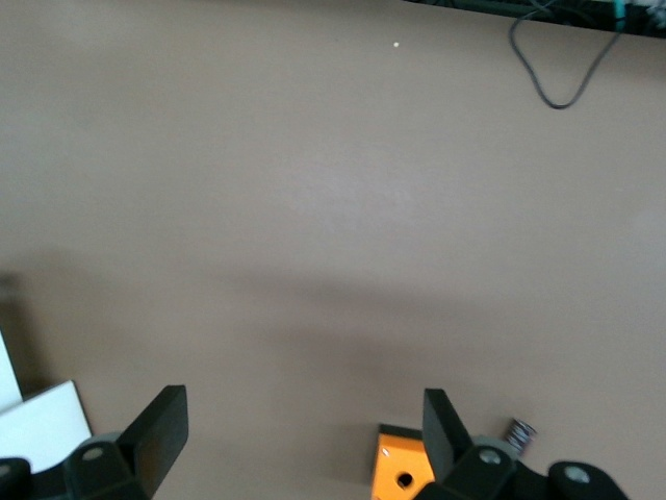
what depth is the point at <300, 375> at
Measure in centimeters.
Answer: Approx. 57.0 centimeters
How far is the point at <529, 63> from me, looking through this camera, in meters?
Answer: Approx. 0.527 meters
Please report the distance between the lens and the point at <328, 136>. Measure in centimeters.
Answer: Approx. 54.9 centimeters
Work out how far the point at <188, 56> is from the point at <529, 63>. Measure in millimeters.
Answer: Approx. 461 millimeters
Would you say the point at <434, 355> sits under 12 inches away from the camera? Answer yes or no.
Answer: No
